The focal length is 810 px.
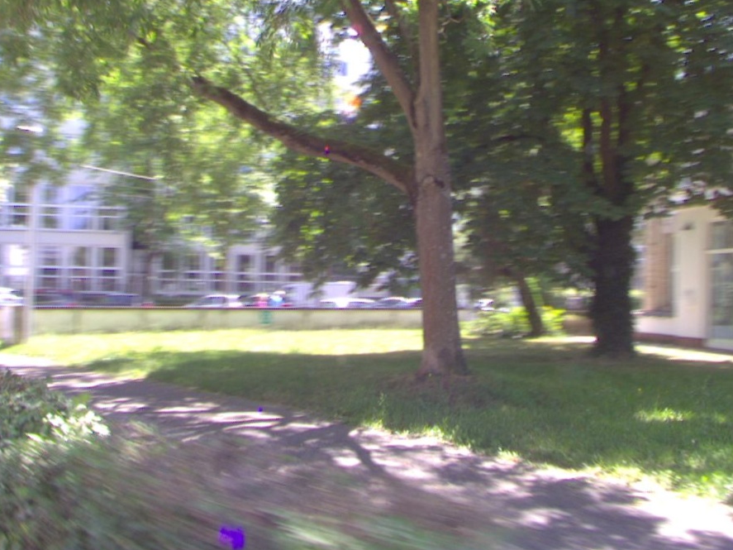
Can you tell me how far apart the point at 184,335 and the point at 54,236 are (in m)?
32.0

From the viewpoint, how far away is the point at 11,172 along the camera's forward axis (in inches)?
592

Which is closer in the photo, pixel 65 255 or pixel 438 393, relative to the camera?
pixel 438 393

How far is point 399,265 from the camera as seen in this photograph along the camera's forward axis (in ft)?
46.1

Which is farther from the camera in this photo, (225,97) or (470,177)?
(470,177)

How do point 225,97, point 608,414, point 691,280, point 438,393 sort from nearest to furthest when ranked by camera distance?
point 608,414 < point 438,393 < point 225,97 < point 691,280

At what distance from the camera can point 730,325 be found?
932 inches

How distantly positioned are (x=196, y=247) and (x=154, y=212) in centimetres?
1228

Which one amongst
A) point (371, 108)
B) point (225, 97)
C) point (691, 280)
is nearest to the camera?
point (225, 97)

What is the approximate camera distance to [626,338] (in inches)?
649

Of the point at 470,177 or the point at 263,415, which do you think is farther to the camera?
the point at 470,177

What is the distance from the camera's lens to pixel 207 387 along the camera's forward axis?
10.3 m

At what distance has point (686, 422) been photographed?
831cm

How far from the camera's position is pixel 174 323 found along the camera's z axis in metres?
22.7

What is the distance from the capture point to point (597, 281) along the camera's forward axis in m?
16.6

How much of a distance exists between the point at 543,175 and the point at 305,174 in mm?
4468

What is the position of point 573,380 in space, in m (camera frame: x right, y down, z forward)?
(2.77, 1.38, 11.35)

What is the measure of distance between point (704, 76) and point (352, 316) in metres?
14.8

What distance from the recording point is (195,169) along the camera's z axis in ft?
51.8

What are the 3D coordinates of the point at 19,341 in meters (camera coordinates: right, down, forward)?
(-7.75, 1.44, 17.41)

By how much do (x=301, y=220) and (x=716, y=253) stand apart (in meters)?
12.2

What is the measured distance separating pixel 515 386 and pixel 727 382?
12.6 ft

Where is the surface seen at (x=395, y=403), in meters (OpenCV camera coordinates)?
(0.29, 1.33, 8.81)
